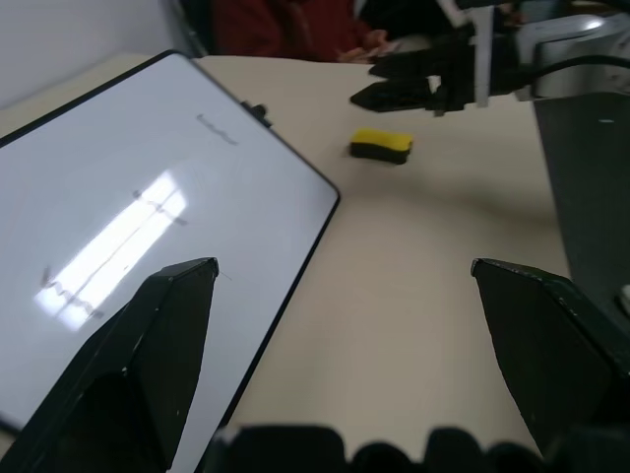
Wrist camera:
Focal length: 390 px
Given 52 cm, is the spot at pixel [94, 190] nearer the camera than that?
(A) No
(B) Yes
(B)
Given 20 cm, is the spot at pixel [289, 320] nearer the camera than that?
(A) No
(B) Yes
(A)
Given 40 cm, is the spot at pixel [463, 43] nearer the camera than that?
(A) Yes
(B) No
(A)
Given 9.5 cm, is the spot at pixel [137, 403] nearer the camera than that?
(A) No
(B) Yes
(B)
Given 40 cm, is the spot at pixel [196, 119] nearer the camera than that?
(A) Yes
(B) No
(A)
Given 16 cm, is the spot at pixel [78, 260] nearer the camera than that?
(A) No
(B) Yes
(A)
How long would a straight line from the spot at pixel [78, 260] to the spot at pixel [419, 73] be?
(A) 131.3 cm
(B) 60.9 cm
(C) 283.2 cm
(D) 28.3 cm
(D)
